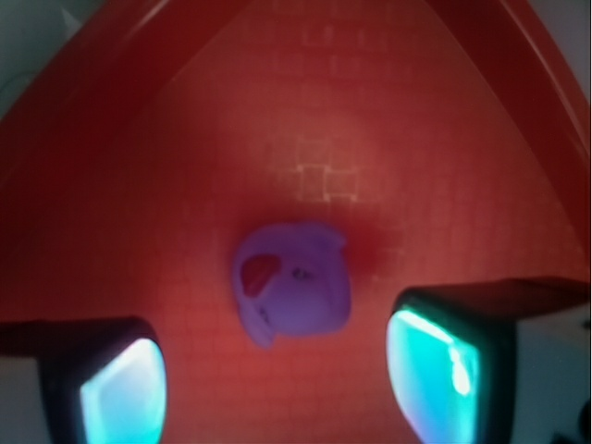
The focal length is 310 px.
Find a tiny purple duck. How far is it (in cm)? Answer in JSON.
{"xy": [294, 289], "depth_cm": 7.4}
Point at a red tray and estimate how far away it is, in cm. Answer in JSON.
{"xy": [388, 111], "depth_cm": 8.9}
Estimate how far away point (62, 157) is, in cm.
7.4
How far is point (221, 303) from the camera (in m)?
0.091
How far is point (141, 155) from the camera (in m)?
0.083
